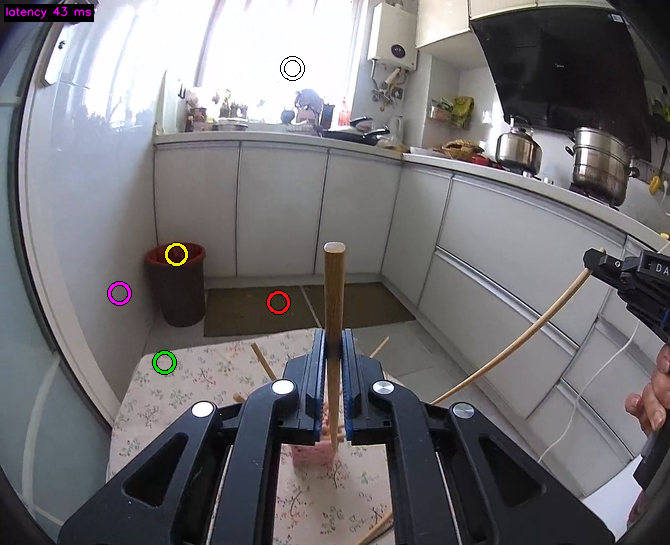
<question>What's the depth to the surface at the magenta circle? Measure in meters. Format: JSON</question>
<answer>{"estimate_m": 0.610}</answer>
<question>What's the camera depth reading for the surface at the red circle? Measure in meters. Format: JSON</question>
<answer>{"estimate_m": 1.228}</answer>
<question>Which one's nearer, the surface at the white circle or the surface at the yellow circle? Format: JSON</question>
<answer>{"estimate": "surface at the yellow circle"}</answer>
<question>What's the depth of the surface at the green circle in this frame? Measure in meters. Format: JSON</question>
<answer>{"estimate_m": 0.465}</answer>
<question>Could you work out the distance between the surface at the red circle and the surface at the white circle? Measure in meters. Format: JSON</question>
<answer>{"estimate_m": 1.553}</answer>
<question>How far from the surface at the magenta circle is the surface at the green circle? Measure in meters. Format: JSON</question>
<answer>{"estimate_m": 0.367}</answer>
